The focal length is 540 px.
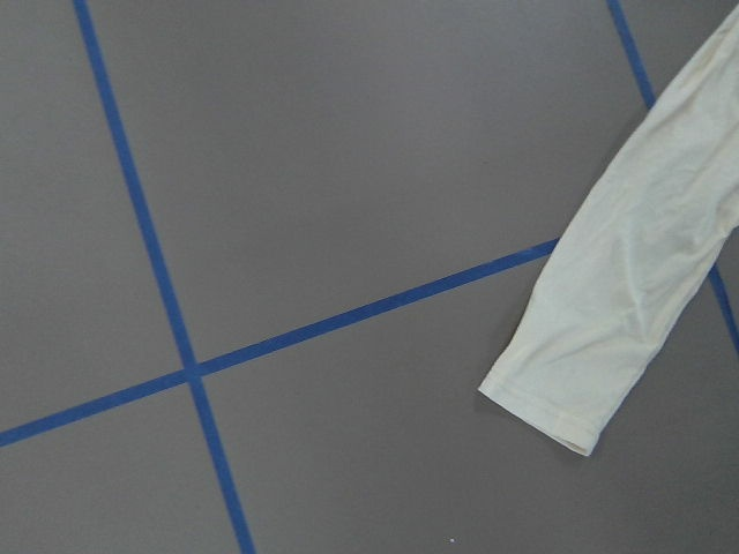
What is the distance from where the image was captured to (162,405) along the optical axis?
388 millimetres

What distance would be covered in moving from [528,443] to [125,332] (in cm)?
30.8

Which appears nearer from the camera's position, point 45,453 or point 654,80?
point 45,453

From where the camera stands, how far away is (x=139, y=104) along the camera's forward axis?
403 mm

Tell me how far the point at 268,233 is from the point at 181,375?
121 millimetres

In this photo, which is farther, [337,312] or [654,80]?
[654,80]

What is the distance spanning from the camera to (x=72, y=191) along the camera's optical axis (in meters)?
0.395

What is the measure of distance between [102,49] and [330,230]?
221 millimetres

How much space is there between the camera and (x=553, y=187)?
417mm

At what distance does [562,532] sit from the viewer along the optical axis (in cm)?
39.8

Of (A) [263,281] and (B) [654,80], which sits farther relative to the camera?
(B) [654,80]

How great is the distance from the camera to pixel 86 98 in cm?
40.1

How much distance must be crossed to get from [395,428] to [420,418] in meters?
0.020

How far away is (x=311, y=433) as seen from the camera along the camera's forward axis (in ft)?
1.288

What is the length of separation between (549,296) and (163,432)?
0.987 feet

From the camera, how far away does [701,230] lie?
417mm

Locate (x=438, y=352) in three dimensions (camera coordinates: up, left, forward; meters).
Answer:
(-0.054, -0.051, 0.402)

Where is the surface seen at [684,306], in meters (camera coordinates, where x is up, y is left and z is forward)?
(-0.020, -0.242, 0.413)

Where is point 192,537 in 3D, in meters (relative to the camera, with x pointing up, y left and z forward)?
(-0.183, 0.127, 0.382)

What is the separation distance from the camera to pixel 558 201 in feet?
1.365

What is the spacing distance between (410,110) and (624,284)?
21.1cm
